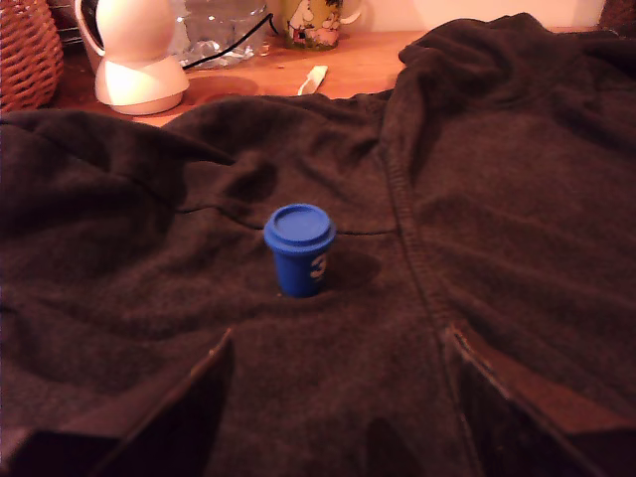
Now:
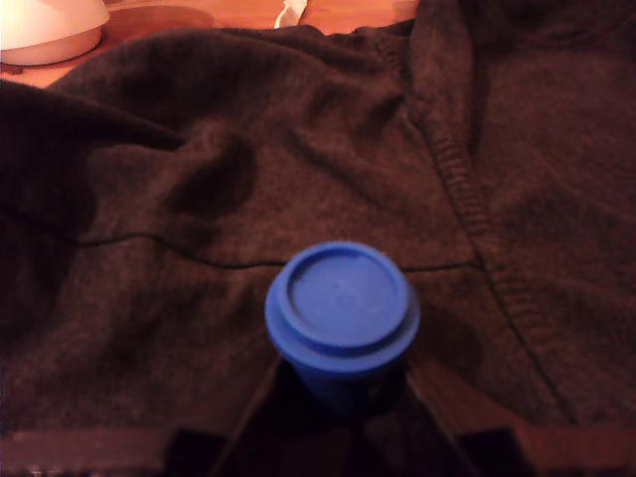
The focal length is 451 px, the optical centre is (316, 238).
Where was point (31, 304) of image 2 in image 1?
[155, 236]
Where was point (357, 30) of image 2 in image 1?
[354, 96]
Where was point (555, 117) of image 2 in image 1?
[477, 155]
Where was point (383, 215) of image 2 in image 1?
[348, 206]
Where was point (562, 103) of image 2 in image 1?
[487, 146]
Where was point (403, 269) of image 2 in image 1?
[353, 233]
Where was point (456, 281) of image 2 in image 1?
[383, 239]
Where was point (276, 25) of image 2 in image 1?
[299, 92]
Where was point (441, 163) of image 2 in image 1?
[391, 179]
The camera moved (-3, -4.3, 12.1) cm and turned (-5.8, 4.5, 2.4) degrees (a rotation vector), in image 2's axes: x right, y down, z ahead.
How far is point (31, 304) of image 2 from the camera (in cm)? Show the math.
In image 1: (155, 236)
Lens distortion: small
With the camera's turn undone = (155, 236) rotated by (5.8, -4.5, -2.4) degrees = (112, 197)
Shift in y = 197 − 304 = -107 px
Pixels from centre = 197 − 238 = -41 px
Depth = (focal length × move down − pixels from centre × move ahead) / shift = (451 × (-4.3) − (-41) × 12.1) / (-107) = (-1939.3 − (-496.1)) / (-107) = -1443.2 / (-107) = 13.5 cm
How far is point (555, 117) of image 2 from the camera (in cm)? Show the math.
In image 1: (477, 155)
Lens distortion: small
With the camera's turn undone = (477, 155) rotated by (5.8, -4.5, -2.4) degrees = (437, 103)
Shift in x = 437 − 555 = -118 px
Pixels from centre = 437 − 316 = 121 px
Depth = (focal length × move right − pixels from centre × move ahead) / shift = (451 × (-3) − 121 × 12.1) / (-118) = (-1353 − 1464.1) / (-118) = -2817.1 / (-118) = 23.9 cm
